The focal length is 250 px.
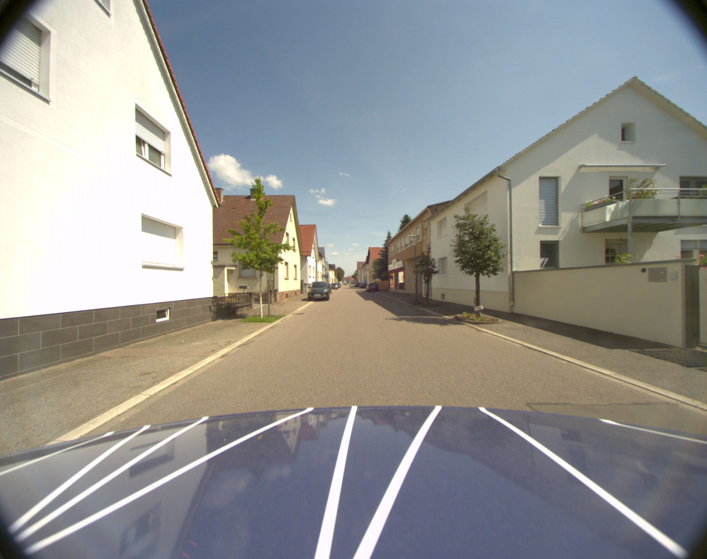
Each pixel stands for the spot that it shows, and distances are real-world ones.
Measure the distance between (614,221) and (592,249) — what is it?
1.68 metres

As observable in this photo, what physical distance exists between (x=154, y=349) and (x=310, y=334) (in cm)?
405

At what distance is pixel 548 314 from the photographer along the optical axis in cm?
865

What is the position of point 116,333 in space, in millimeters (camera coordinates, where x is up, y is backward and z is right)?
(-1182, -5732, -5506)

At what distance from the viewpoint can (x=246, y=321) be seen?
9886 mm

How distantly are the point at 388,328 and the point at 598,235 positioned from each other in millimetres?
10330

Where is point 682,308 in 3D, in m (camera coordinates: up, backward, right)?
(-0.53, -5.03, 6.64)

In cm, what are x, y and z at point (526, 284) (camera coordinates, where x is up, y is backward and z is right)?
(-9, -981, 678)

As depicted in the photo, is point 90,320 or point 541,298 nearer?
point 90,320

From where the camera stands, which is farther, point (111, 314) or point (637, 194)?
point (637, 194)

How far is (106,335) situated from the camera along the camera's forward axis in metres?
5.50

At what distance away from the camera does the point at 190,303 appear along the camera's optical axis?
846 centimetres

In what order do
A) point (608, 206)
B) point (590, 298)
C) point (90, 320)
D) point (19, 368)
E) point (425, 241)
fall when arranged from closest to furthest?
point (19, 368) → point (90, 320) → point (590, 298) → point (608, 206) → point (425, 241)

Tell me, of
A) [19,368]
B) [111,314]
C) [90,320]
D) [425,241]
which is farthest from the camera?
[425,241]

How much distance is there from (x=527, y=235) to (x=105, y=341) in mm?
14321

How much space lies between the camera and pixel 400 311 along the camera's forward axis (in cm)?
1417

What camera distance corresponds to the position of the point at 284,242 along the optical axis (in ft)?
68.1

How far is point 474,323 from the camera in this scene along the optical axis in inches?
364

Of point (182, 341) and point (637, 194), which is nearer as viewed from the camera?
point (182, 341)

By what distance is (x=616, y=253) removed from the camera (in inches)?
445

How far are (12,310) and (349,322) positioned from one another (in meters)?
8.28

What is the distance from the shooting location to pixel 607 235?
10.9 m

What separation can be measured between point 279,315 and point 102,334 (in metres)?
7.83
